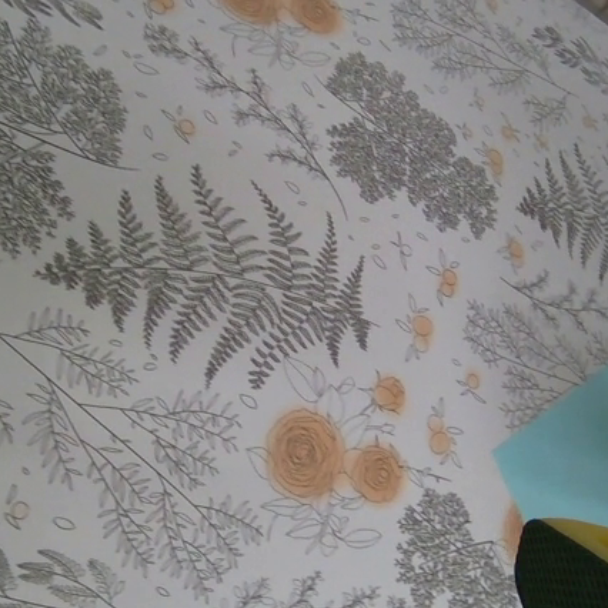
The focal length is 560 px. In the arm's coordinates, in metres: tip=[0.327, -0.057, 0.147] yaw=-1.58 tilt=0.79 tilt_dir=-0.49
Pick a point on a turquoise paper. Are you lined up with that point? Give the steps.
Turquoise paper: pixel (601, 460)
Spot straight below the gripper: (94, 509)
Offset right in the picture ≈ 0.301 m
Offset up in the picture ≈ 0.017 m
Picture right, in the arm's axes = (cos(yaw), sin(yaw)) = (cos(-1.58), sin(-1.58)) = (-0.009, -1.000)
Picture up, in the arm's axes = (-sin(yaw), cos(yaw)) = (1.000, -0.009)
Move = offset right * picture right + offset up * picture up = 0.301 * (-0.009, -1.000) + 0.017 * (1.000, -0.009) = (0.014, -0.301) m
Target = tip + move = (0.327, -0.057) + (0.014, -0.301) = (0.341, -0.358) m
Distance to move = sqrt(0.014^2 + (-0.301)^2) = 0.301 m
Lined up (within 0.02 m)? 0.301 >= 0.02, so no
